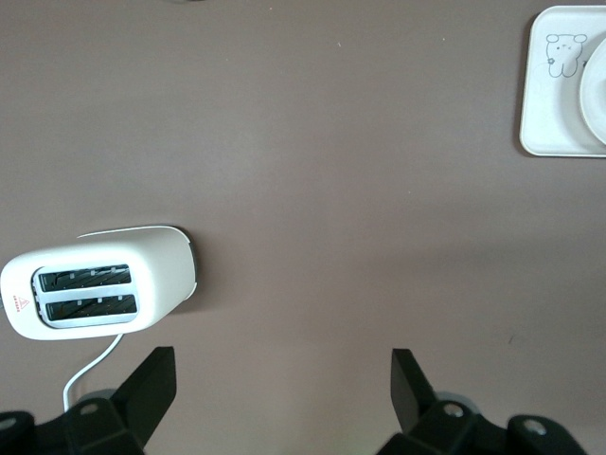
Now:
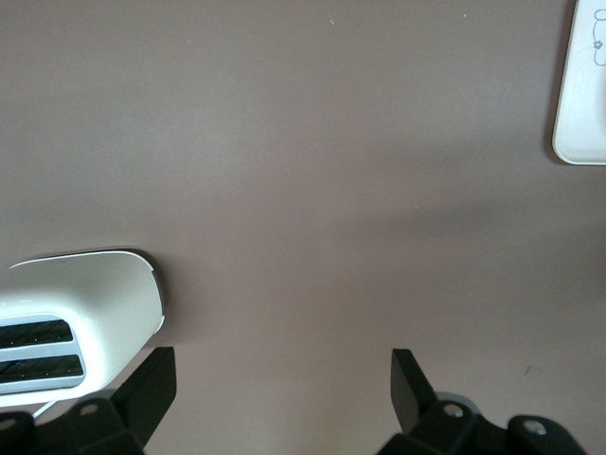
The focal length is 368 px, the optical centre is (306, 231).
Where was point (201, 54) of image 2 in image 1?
[236, 69]
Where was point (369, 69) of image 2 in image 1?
[368, 80]
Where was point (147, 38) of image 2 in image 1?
[195, 58]
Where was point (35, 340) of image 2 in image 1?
[101, 283]
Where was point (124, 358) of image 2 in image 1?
[167, 304]
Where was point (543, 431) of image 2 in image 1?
on the gripper
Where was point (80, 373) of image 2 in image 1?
[135, 310]
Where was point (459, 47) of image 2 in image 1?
[440, 63]
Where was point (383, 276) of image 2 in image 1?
[382, 251]
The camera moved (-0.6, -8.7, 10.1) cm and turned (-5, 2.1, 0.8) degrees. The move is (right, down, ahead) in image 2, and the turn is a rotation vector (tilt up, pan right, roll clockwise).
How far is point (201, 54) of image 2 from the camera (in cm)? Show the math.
Match in image 1: (236, 69)
Lens distortion: small
Without the rotation = (236, 69) rotated by (5, -2.1, -0.8) degrees = (216, 29)
Shift in y = 29 - 54 = -25 px
Pixels from centre = 29 - 231 = -202 px
Depth = (focal length * move down - pixels from centre * move ahead) / shift = (368 * (-8.7) - (-202) * 10.1) / (-25) = (-3201.6 - (-2040.2)) / (-25) = -1161.4 / (-25) = 46.5 cm
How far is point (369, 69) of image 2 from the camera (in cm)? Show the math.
Match in image 1: (368, 80)
Lens distortion: small
Without the rotation = (368, 80) rotated by (5, -2.1, -0.8) degrees = (354, 41)
Shift in y = 41 - 69 = -28 px
Pixels from centre = 41 - 231 = -190 px
Depth = (focal length * move down - pixels from centre * move ahead) / shift = (368 * (-8.7) - (-190) * 10.1) / (-28) = (-3201.6 - (-1919)) / (-28) = -1282.6 / (-28) = 45.8 cm
